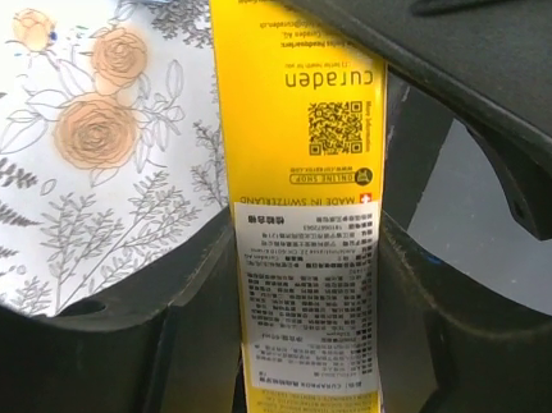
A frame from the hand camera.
> What distance is the yellow toothpaste carton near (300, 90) from the robot's fingertips, in inches?
The yellow toothpaste carton sits 2.1 inches from the gripper's fingertips.
